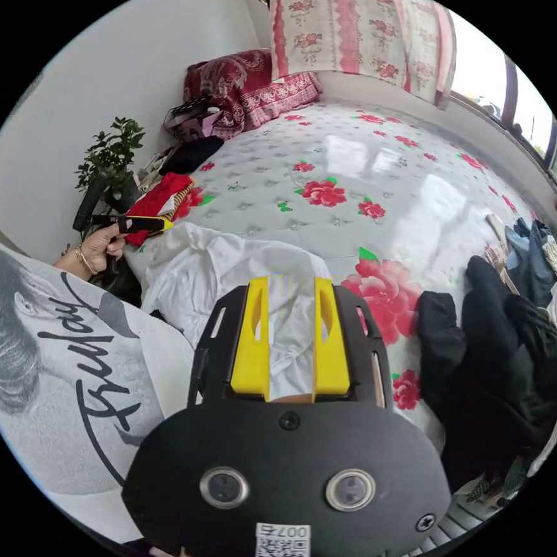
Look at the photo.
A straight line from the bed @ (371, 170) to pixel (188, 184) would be eighty-three centimetres long.
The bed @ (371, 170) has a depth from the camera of sixty-three centimetres.
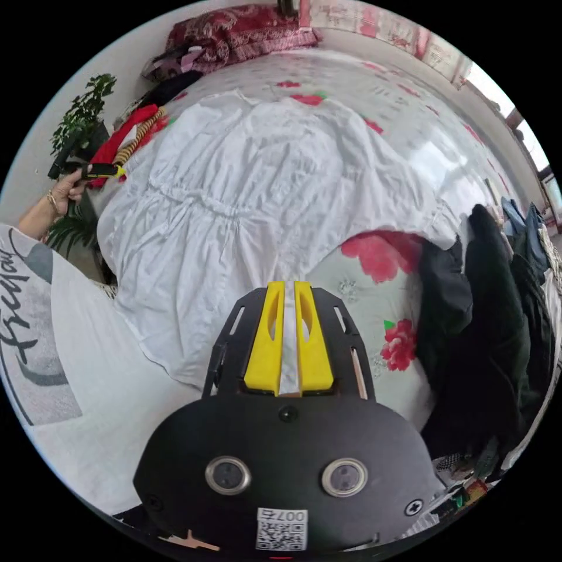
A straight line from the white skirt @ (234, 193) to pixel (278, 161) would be eleven centimetres long.
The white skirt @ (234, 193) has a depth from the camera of twenty-eight centimetres.
